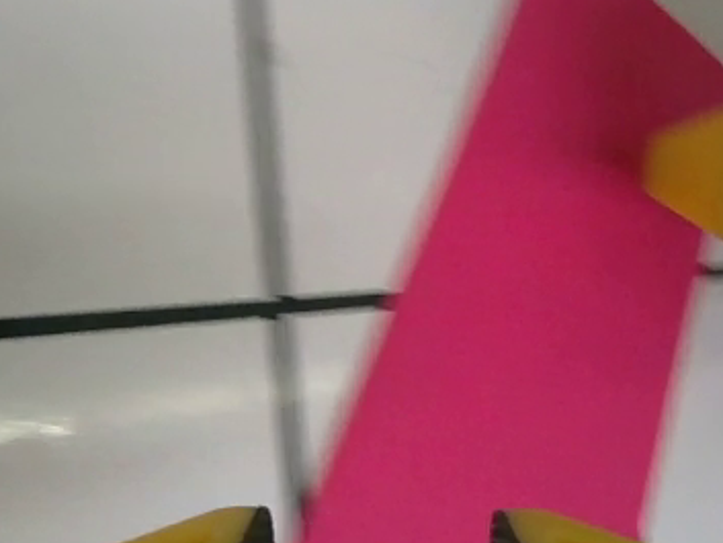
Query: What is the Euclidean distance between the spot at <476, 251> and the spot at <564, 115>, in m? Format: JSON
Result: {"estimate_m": 0.05}
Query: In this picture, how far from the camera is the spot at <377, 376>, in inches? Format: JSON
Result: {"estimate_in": 7}
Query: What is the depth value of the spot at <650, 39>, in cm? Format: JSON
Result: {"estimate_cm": 25}
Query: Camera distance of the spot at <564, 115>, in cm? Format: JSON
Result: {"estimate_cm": 22}
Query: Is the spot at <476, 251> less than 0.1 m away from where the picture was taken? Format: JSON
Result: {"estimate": false}
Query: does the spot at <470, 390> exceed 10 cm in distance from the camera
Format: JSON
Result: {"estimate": true}
